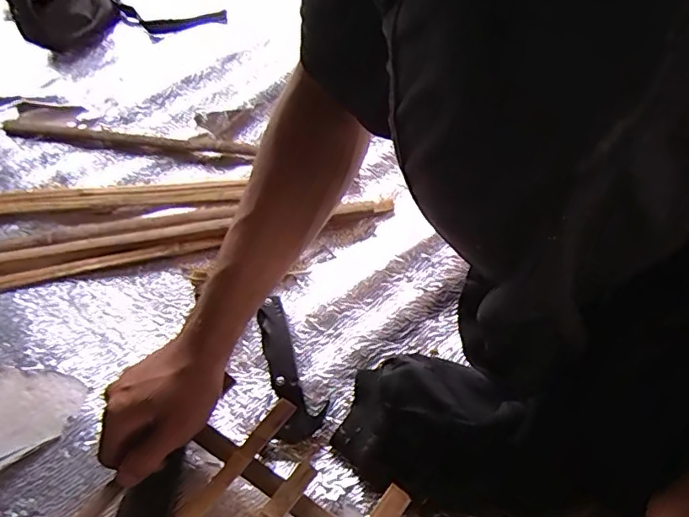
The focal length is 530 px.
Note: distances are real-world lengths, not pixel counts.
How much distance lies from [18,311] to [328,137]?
39.9 cm

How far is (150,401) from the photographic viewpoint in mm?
413

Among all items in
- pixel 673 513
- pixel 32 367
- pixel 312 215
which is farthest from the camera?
pixel 32 367

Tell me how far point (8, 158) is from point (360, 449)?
2.205 ft

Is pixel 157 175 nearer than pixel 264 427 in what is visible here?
No

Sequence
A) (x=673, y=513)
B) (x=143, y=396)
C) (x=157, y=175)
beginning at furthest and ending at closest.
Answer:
(x=157, y=175), (x=143, y=396), (x=673, y=513)

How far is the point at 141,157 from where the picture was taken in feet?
2.601

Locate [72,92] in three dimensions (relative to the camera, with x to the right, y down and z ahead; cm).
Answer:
(-41.6, -25.2, 89.4)

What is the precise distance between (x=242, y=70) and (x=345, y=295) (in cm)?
46.2

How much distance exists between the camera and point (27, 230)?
0.704 m

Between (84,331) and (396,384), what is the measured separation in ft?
1.150

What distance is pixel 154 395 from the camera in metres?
0.415

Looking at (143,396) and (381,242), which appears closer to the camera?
(143,396)

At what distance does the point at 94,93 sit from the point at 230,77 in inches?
8.26

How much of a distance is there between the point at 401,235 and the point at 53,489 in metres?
0.438

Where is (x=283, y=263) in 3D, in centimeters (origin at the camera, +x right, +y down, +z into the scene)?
(-5.0, 0.6, 46.1)

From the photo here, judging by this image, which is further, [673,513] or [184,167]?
[184,167]

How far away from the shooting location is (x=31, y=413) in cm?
50.3

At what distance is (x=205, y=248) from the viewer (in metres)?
0.648

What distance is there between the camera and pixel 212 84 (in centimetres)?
85.8

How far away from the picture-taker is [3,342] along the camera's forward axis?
0.570 meters

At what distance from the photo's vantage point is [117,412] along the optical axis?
421 mm

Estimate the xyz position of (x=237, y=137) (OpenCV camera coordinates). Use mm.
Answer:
(-146, -167, 785)
